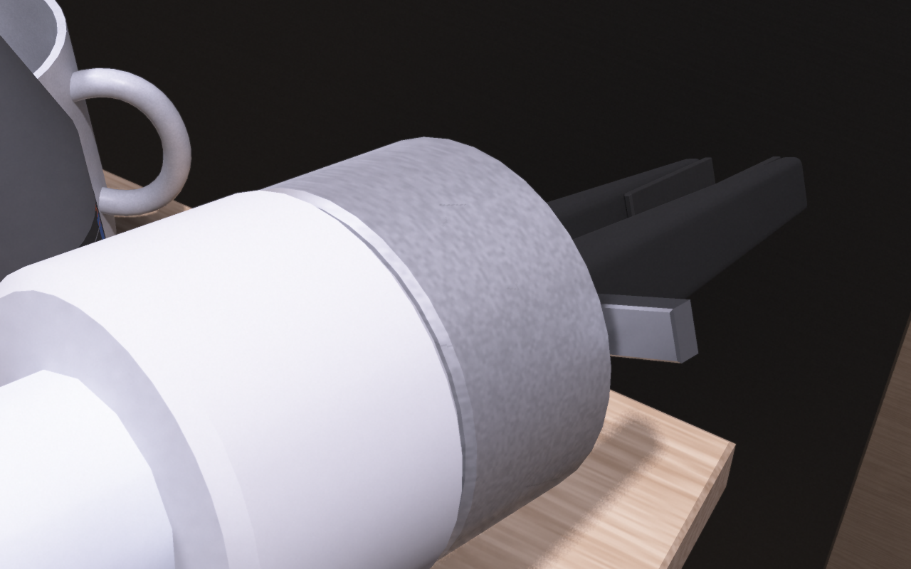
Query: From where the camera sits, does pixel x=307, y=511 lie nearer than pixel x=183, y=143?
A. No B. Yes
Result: B
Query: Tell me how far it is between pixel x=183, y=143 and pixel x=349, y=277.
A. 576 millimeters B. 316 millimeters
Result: B
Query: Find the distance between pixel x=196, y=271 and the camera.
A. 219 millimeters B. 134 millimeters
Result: A
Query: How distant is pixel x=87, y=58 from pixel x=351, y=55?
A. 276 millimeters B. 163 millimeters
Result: A
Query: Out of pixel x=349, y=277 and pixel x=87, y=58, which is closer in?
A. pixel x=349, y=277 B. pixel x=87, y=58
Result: A
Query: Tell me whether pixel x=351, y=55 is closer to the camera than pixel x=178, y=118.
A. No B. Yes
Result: A
